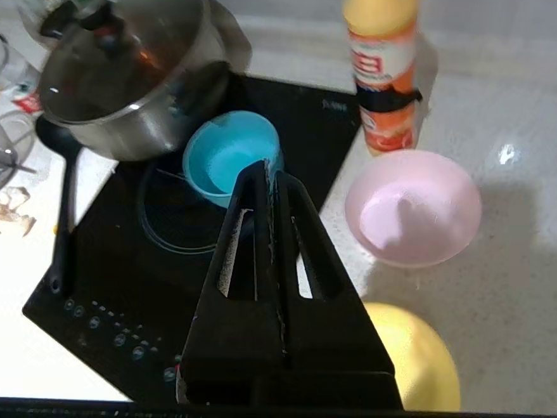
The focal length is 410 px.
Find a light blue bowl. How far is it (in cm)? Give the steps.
Location: (229, 155)
Edge pixels: (187, 183), (274, 127)
Span in pixels = sqrt((274 - 187)^2 + (183 - 127)^2) = 103 px
Real span: about 12.0 cm
Distance from the camera = focal length * real span / span in pixels = 410 * 12.0 / 103 = 47.8 cm
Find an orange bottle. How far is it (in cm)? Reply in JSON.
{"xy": [384, 56], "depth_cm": 33.7}
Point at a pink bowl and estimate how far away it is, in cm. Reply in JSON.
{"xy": [413, 205], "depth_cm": 43.3}
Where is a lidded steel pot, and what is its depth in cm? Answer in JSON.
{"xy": [130, 68], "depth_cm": 54.4}
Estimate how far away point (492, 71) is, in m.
0.471
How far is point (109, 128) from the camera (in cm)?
48.7
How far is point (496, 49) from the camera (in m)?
0.472
